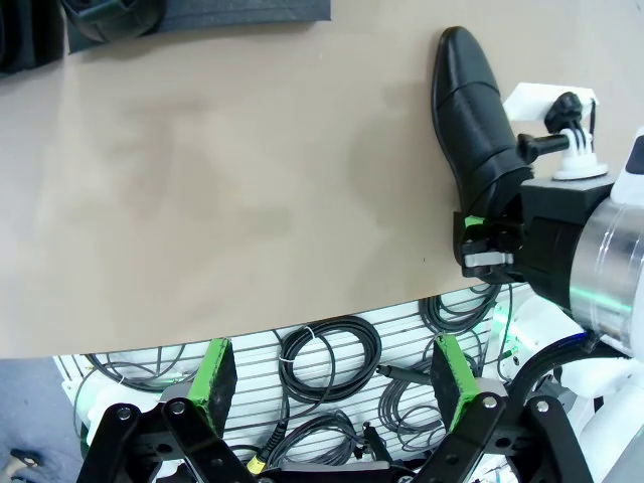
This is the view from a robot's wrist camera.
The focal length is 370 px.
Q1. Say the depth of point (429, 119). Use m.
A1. I'd say 0.357 metres.

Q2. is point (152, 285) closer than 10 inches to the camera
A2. Nope

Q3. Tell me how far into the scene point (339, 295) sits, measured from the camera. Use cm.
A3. About 40.1 centimetres.

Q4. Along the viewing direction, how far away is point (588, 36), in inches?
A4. Approximately 14.4 inches.

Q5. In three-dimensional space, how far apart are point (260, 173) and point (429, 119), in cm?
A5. They're about 18.5 centimetres apart.

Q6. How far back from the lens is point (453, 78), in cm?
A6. Looks like 31.2 centimetres.

